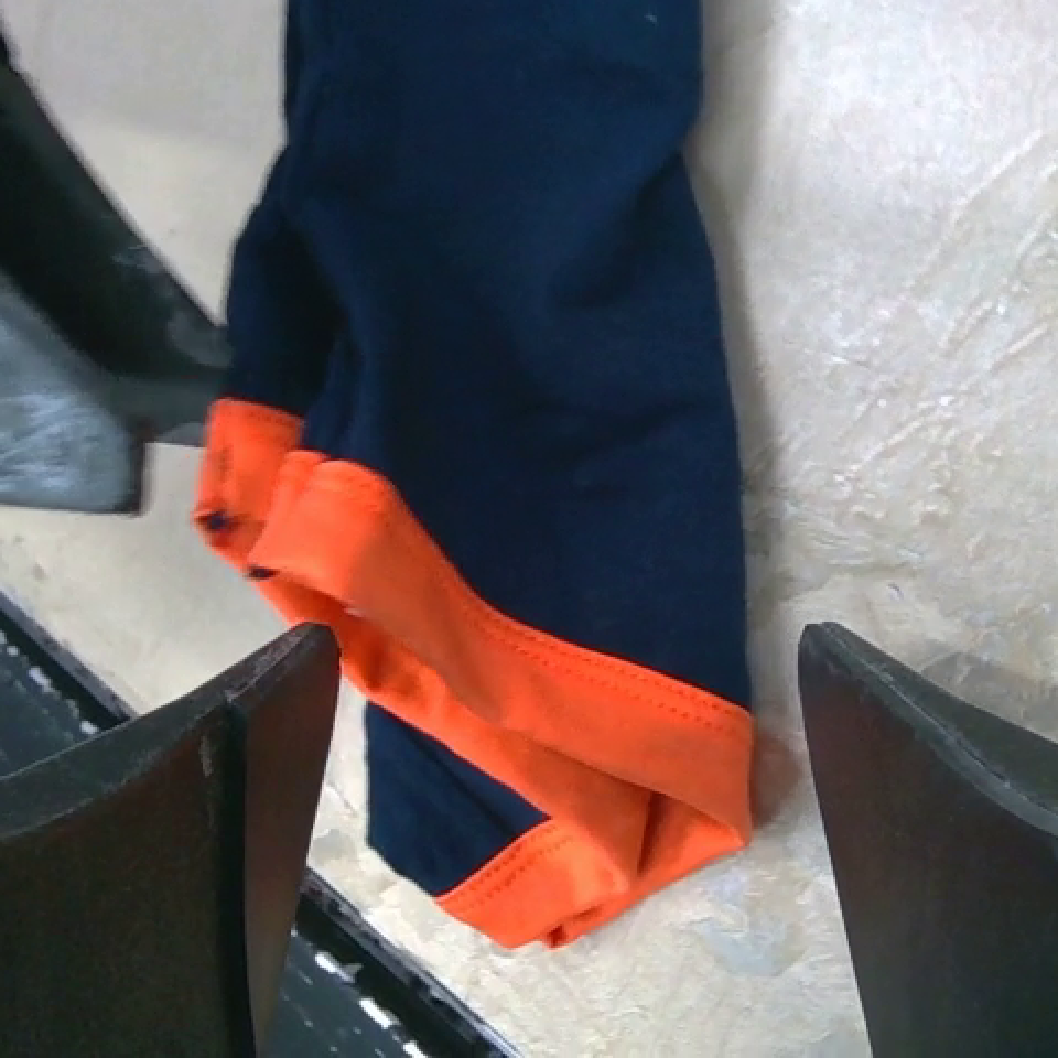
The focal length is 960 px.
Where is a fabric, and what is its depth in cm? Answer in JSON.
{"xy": [472, 483], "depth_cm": 16.7}
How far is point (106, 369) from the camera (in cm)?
16.2
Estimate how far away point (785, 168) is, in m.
0.166
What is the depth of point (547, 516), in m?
0.171
